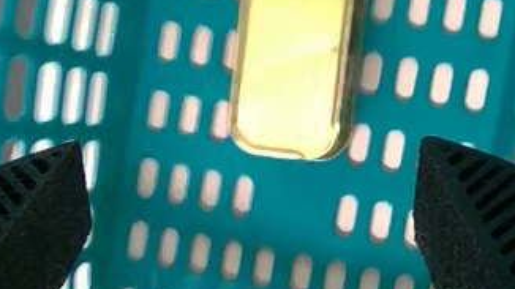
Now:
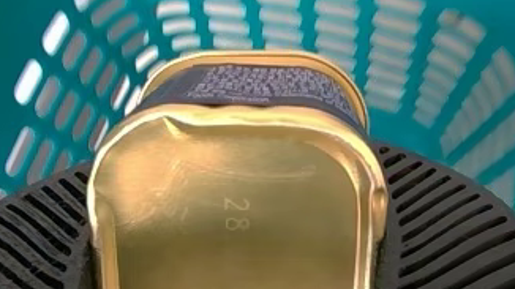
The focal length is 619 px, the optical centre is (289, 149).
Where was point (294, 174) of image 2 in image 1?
moved
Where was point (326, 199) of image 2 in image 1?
moved
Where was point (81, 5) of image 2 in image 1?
out of view
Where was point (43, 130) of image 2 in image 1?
out of view
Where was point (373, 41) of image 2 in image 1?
out of view
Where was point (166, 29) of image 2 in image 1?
out of view
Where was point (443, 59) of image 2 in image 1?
out of view
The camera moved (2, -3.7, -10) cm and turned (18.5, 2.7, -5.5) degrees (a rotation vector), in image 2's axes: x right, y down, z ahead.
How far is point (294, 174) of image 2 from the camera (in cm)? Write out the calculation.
In image 1: it moved, so can't triangulate
Estimated depth ~ 9.6 cm
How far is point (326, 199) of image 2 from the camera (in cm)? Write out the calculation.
In image 1: it moved, so can't triangulate
Estimated depth ~ 9.7 cm
